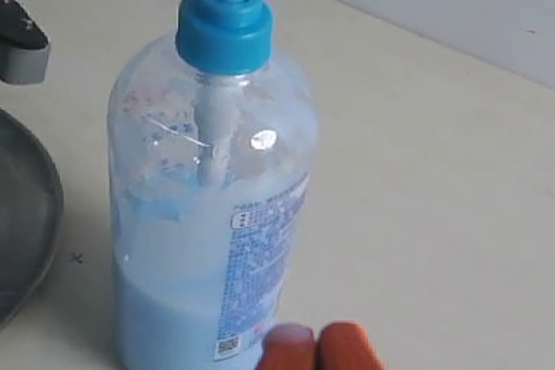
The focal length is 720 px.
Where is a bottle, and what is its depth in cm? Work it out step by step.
Pixel: (213, 127)
Edge pixels: (108, 126), (317, 126)
Apparent size = 317 - 108 = 209 px
Actual size ~ 8.2 cm
Distance from the camera = focal length * actual size / apparent size = 720 * 8.2 / 209 = 28.2 cm
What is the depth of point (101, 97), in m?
0.531
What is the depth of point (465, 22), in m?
0.632
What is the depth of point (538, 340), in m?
0.438
